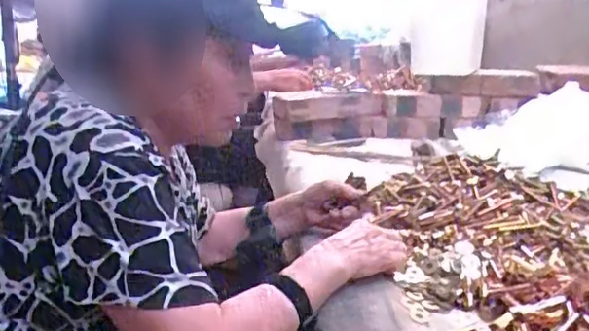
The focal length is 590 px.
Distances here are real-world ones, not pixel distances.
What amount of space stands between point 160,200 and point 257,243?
33.7 cm

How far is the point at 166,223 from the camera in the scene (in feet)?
1.942

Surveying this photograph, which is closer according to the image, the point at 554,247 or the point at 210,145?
the point at 554,247

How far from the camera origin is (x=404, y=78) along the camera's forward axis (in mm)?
1898

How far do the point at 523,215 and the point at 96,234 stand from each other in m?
0.586

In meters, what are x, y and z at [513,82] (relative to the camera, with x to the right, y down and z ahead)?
(0.503, -0.191, 1.390)

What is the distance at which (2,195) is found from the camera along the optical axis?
1.973ft

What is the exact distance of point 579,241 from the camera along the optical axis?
81.4 centimetres

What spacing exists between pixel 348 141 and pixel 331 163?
153 millimetres

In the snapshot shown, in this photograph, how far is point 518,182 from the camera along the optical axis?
0.998 meters

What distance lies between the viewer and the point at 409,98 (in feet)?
4.530

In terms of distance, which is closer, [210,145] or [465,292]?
[465,292]

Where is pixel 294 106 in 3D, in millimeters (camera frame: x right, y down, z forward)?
(-1, -142, 1432)

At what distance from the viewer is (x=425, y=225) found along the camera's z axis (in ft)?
2.833

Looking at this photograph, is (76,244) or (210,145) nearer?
(76,244)

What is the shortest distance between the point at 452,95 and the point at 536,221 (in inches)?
23.42

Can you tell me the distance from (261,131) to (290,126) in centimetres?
12.9

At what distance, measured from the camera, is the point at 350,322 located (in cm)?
65.4

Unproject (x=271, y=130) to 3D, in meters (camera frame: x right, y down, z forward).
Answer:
(-0.062, -0.090, 1.537)

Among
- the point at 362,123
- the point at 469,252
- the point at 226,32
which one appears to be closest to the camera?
the point at 469,252

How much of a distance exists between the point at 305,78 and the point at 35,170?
1.428 meters

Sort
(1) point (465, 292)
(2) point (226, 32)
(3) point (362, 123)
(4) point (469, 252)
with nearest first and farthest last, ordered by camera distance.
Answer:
1. (1) point (465, 292)
2. (4) point (469, 252)
3. (2) point (226, 32)
4. (3) point (362, 123)

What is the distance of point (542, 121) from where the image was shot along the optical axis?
1.289 m
